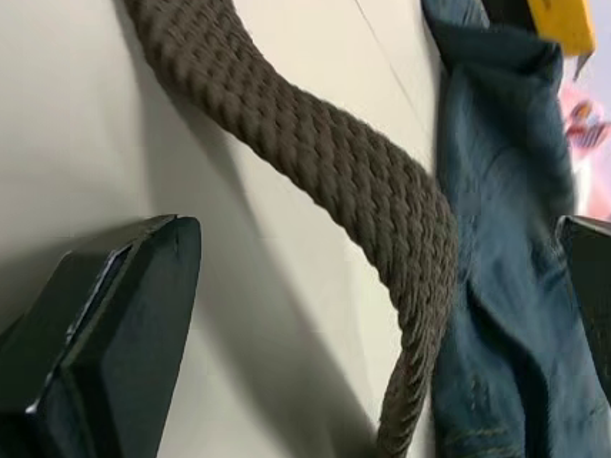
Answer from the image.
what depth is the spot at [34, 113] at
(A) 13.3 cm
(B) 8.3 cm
B
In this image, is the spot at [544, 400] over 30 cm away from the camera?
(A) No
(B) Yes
A
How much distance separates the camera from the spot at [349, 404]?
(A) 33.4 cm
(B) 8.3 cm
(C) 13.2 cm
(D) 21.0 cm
C
